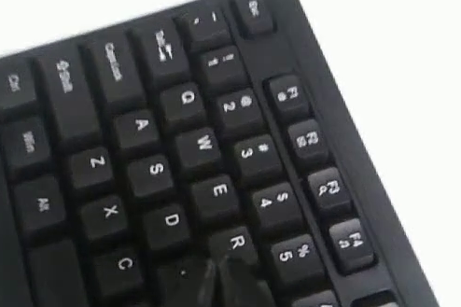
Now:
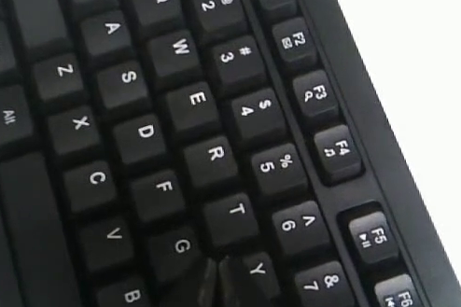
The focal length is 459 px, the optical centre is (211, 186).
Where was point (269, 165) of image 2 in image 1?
[288, 255]
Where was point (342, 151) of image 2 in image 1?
[355, 243]
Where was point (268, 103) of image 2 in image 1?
[285, 195]
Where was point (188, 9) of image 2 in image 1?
[212, 109]
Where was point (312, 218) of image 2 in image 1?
out of view
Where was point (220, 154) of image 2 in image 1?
[242, 243]
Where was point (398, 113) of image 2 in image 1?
[403, 203]
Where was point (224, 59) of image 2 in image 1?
[244, 154]
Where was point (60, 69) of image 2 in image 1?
[92, 161]
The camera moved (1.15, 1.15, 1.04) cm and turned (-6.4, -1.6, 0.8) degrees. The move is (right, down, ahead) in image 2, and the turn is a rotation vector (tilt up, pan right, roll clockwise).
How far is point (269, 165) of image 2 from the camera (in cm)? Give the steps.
Same point in image 1: (288, 255)
Lens distortion: small
Corrected for the turn = (288, 255) rotated by (6.4, 1.6, -0.8) degrees = (301, 202)
Parallax in y = 202 - 165 = 37 px
Pixels from centre = 202 - 186 = 16 px
Depth = (focal length * move down - pixels from centre * move ahead) / parallax = (459 * 1.15 - 16 * 1.04) / 37 = (527.85 - 16.64) / 37 = 511.21 / 37 = 13.8 cm
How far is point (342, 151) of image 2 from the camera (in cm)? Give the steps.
Same point in image 1: (355, 243)
Lens distortion: small
Corrected for the turn = (355, 243) rotated by (6.4, 1.6, -0.8) degrees = (369, 190)
Parallax in y = 190 - 151 = 39 px
Pixels from centre = 190 - 186 = 4 px
Depth = (focal length * move down - pixels from centre * move ahead) / parallax = (459 * 1.15 - 4 * 1.04) / 39 = (527.85 - 4.16) / 39 = 523.69 / 39 = 13.4 cm
